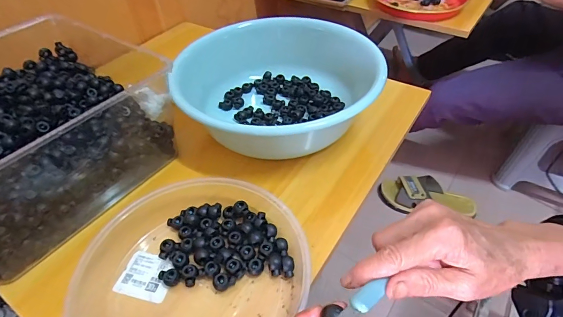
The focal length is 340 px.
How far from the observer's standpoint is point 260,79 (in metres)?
0.619

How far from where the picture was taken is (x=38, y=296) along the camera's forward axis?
370 mm

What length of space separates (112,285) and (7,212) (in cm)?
12.8

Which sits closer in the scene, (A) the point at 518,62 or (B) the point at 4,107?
(B) the point at 4,107

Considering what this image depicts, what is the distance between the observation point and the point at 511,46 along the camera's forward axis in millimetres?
1340

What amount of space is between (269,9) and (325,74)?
52.0cm

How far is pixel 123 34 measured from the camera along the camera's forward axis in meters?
0.727

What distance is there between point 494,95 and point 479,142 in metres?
0.439

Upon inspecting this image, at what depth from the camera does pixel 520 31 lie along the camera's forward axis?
127.1cm

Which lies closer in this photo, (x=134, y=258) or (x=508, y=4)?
(x=134, y=258)

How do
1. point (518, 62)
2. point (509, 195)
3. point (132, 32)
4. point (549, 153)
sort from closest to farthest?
point (132, 32)
point (518, 62)
point (549, 153)
point (509, 195)

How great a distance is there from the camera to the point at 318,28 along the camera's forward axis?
593mm

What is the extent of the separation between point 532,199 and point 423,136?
378 mm

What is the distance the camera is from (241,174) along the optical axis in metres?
0.482

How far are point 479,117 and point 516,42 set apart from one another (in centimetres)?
65.7

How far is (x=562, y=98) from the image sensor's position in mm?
808

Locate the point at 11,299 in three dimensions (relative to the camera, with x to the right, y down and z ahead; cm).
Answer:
(-28.6, 14.9, 36.6)

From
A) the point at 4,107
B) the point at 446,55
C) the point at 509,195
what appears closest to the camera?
the point at 4,107

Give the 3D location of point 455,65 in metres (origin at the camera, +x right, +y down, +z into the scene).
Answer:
(0.744, -0.396, 1.472)

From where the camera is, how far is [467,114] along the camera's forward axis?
91.5cm

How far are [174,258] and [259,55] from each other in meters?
0.382

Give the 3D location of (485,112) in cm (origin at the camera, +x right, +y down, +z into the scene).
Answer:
(51.9, -11.8, 87.6)

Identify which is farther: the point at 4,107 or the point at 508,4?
the point at 508,4
